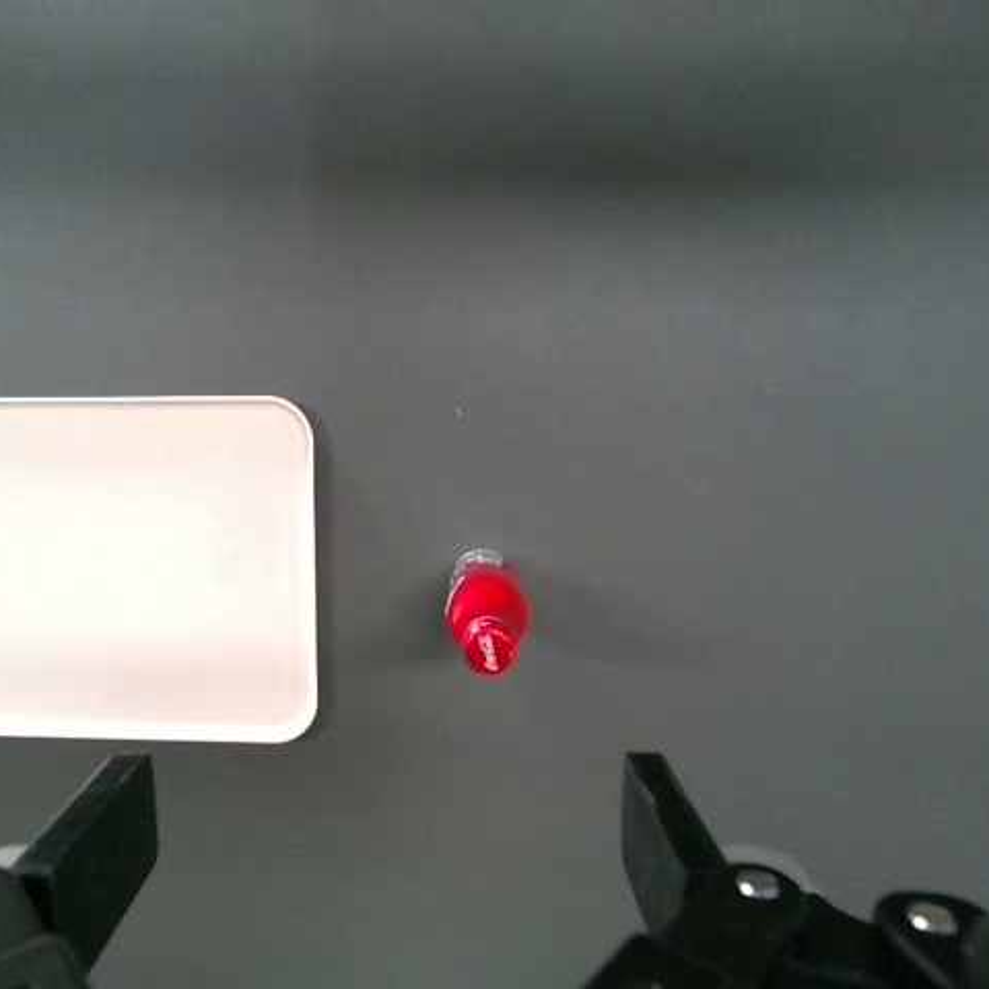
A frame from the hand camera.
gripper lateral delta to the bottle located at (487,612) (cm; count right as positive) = +4.0
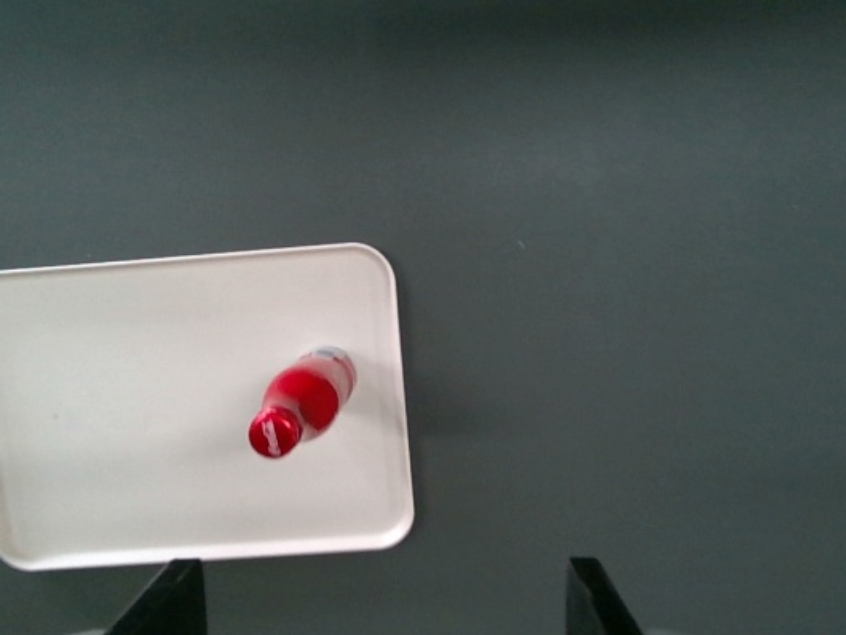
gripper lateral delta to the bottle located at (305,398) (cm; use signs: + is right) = -6.2
